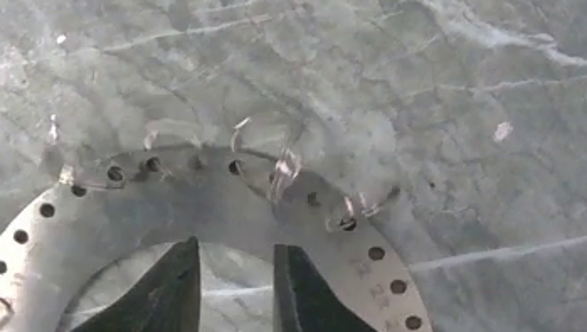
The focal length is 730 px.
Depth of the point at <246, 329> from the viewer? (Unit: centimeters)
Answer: Maybe 21.3 centimeters.
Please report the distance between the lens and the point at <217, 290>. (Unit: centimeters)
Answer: It's roughly 21.1 centimeters from the lens.
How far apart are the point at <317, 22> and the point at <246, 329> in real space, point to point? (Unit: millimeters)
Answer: Approximately 90 millimeters.
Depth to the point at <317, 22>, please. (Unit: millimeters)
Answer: About 194 millimeters from the camera.
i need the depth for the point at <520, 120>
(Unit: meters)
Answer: Approximately 0.197 meters.
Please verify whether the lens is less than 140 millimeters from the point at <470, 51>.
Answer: no
